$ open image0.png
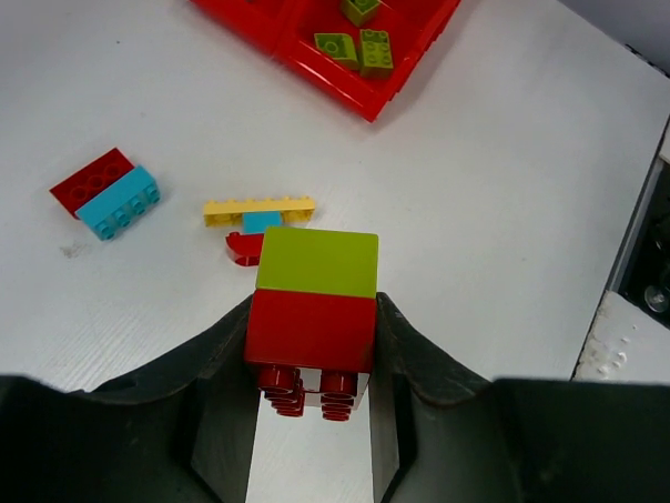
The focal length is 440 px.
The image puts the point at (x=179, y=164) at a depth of thirty-nine centimetres.
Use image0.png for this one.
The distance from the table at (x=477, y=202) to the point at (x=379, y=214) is eleven centimetres.
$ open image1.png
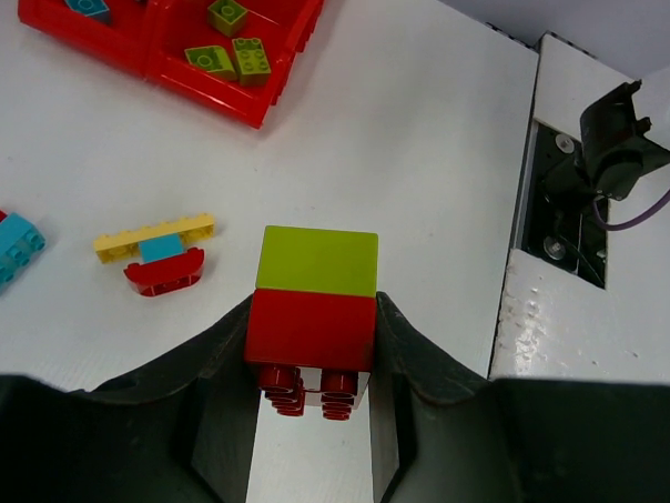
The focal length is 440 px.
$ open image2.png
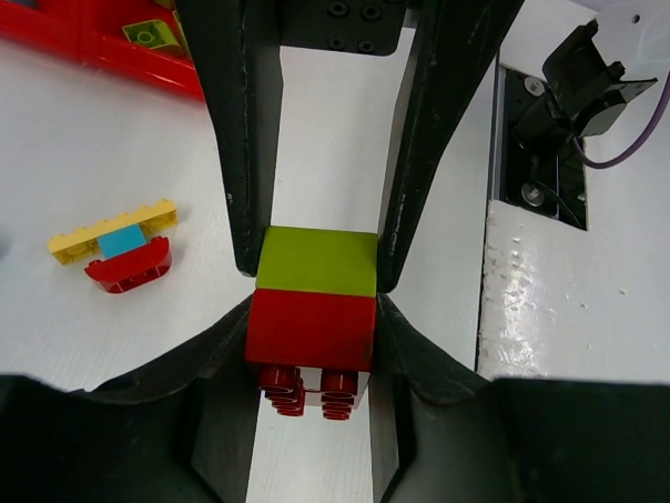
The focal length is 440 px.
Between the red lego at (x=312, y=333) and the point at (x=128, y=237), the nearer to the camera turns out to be the red lego at (x=312, y=333).
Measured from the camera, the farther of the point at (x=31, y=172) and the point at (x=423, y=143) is the point at (x=31, y=172).
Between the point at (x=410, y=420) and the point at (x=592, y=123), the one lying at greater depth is the point at (x=592, y=123).
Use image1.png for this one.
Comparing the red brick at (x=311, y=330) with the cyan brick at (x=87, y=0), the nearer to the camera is the red brick.
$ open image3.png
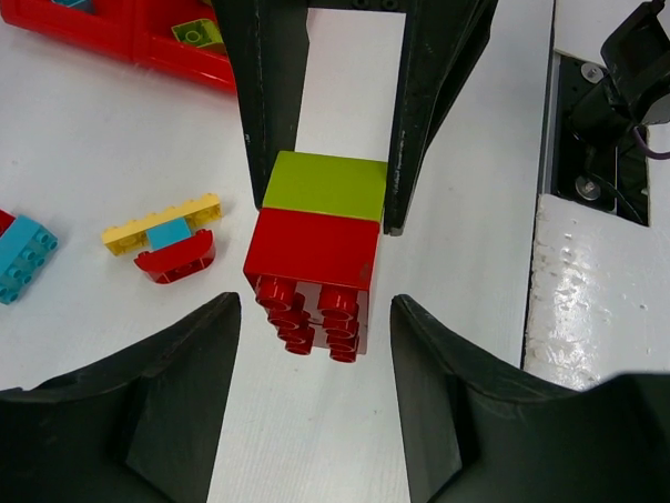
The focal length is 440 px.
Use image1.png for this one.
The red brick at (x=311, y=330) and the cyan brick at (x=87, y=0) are forty-seven centimetres apart.
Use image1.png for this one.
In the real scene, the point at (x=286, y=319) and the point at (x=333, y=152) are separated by thirty-eight centimetres, point to point.
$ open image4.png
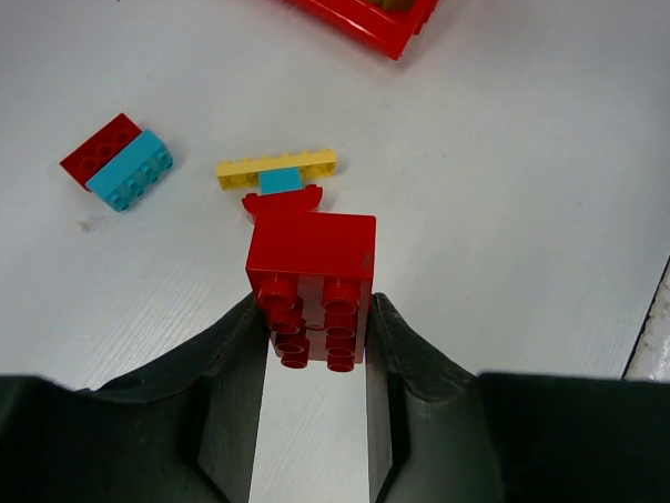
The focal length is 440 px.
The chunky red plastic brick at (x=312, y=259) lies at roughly ten centimetres from the camera.
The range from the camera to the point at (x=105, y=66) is thirty-seven centimetres.
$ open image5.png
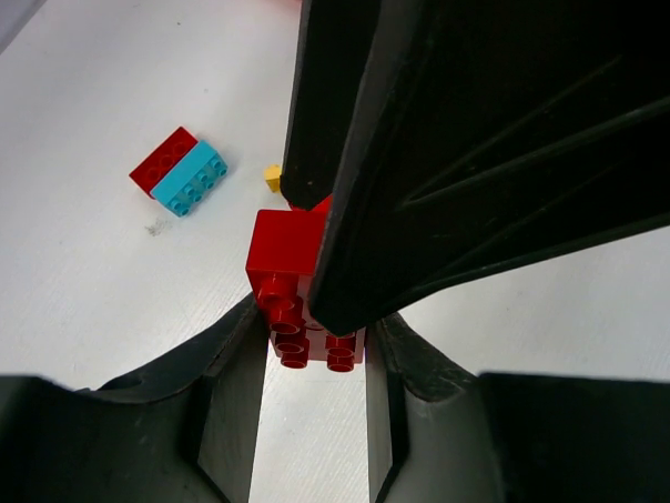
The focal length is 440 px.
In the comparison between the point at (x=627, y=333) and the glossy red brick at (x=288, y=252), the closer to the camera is the glossy red brick at (x=288, y=252).
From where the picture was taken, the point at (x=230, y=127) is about forty centimetres away.
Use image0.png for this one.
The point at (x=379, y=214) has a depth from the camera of forty-three centimetres.
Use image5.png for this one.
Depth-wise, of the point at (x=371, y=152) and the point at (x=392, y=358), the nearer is the point at (x=371, y=152).
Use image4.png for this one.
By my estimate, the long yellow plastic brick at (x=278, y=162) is thirty-four centimetres from the camera.
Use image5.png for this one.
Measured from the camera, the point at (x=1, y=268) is thirty-eight centimetres away.
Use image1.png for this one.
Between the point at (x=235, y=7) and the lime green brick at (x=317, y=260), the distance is forty-six centimetres.
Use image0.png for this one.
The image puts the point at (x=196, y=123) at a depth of forty-one centimetres.
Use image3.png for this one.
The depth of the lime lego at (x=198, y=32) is forty-two centimetres.
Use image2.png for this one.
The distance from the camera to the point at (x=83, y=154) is thirty-seven centimetres.
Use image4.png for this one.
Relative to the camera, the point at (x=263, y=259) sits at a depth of ten centimetres.
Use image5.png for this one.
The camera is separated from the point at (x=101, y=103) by forty-one centimetres.
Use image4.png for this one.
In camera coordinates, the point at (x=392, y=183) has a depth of thirty-eight centimetres.
